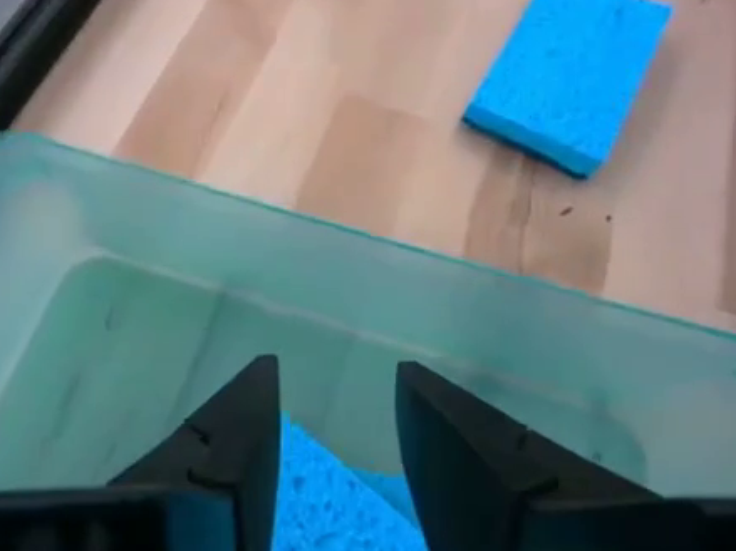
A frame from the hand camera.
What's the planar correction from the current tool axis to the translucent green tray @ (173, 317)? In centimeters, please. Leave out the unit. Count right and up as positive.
[-5.7, -2.7]
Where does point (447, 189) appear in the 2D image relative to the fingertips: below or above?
Above.
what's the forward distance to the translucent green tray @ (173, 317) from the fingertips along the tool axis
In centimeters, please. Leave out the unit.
9.7
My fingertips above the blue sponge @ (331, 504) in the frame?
Yes.
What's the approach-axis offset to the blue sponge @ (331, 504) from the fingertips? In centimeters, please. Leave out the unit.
4.7
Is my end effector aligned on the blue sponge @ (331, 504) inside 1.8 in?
No.
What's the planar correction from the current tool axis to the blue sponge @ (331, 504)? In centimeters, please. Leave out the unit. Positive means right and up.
[0.2, -7.3]
